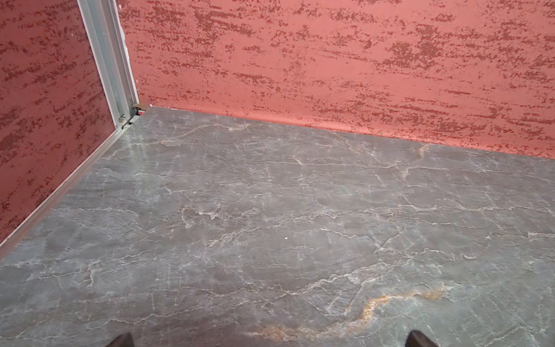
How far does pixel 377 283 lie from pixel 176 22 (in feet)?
1.32

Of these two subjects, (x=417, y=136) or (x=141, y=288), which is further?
(x=417, y=136)

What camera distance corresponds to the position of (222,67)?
0.43 meters

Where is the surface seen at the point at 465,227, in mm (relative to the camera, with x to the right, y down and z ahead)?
(201, 55, 298)

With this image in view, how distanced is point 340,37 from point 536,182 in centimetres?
31.9

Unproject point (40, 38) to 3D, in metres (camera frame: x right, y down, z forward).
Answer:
(-0.269, -0.142, 0.309)

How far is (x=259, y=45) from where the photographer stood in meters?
0.40

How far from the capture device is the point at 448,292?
9.22 inches

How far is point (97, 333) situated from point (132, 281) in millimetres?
41

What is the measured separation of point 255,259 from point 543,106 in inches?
18.41

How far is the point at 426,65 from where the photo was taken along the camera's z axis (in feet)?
1.30

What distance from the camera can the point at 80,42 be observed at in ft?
1.21

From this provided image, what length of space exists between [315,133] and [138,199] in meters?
0.26

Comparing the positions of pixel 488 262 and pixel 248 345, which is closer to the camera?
pixel 248 345

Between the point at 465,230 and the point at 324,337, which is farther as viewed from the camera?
the point at 465,230

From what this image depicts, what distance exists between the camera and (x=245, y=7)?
0.38 meters

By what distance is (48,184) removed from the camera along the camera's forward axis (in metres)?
0.34

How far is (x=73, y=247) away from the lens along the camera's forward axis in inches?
9.05

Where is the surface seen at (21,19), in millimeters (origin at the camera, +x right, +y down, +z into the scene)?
(-269, -151, 287)

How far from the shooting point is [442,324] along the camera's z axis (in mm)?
212

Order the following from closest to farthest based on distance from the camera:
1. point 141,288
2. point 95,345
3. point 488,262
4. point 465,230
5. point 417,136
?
point 95,345, point 141,288, point 488,262, point 465,230, point 417,136

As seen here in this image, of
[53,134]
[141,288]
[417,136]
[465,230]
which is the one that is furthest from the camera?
[417,136]

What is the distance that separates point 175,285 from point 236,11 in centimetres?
33.4
